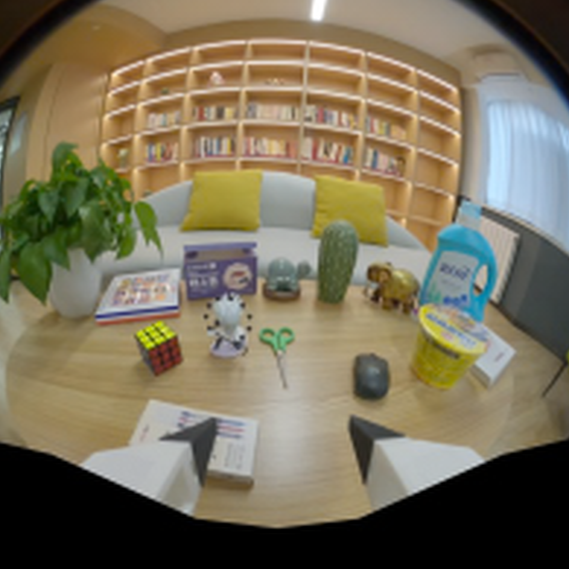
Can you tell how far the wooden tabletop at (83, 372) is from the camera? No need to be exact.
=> 304 millimeters
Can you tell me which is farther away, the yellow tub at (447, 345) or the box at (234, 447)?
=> the yellow tub
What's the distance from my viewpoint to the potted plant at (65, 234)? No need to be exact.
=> 302 millimeters
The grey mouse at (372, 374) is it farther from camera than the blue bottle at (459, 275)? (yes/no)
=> no
